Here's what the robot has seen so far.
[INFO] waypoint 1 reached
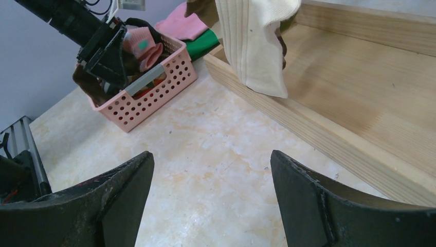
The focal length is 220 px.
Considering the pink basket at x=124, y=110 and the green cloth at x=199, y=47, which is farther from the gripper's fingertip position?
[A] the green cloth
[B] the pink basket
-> [A]
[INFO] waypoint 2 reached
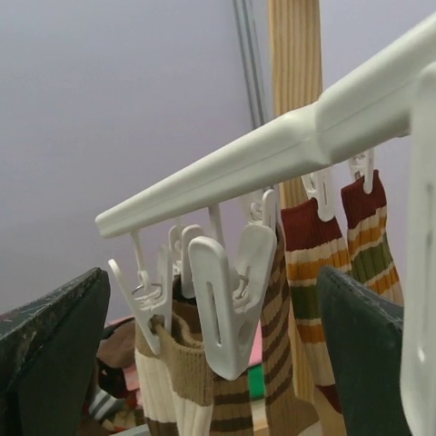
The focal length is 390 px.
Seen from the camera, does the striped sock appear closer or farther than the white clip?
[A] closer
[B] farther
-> [B]
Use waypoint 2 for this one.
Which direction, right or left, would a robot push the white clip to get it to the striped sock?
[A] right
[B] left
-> [A]
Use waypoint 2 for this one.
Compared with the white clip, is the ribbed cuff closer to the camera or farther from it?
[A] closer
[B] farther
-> [B]
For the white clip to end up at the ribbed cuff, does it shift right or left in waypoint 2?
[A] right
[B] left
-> [A]
